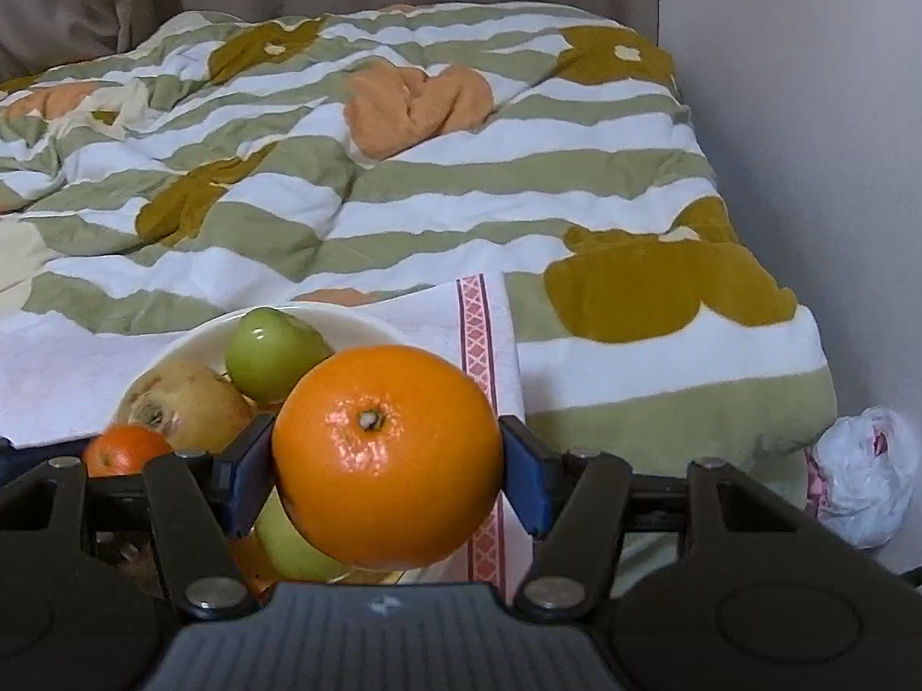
Would a stick that only spans the distance from the camera to the green apple at 274,348 be long enough to touch the small orange fruit at 385,440 from the camera?
A) no B) yes
B
Would the small orange fruit at 385,440 lead if the small orange fruit at 385,440 and the green apple at 274,348 got reeled in toward the camera together?
A) yes B) no
A
